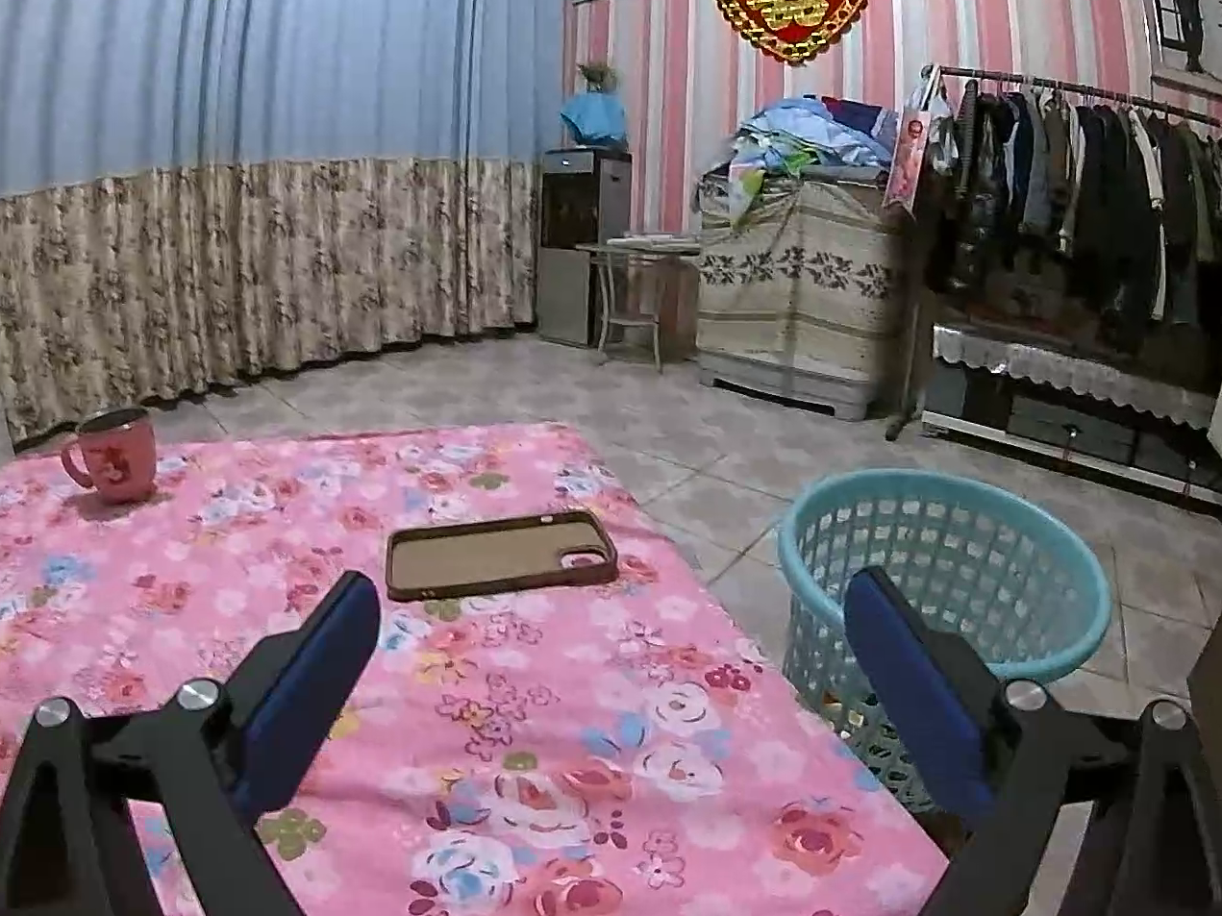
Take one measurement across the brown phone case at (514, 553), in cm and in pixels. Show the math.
Real size ≈ 15.4 cm
Edges: (384, 568), (614, 543)
Size in pixels = √((614 - 384)² + (568 - 543)²) = 231 px
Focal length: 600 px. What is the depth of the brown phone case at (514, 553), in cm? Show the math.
Depth = focal length · real size / size in pixels = 600 · 15.4 / 231 = 40.0 cm
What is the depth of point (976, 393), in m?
1.80
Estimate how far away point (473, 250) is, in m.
2.94
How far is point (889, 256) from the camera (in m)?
1.88
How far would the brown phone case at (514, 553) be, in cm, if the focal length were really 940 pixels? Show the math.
Depth = focal length · real size / size in pixels = 940 · 15.4 / 231 = 62.7 cm
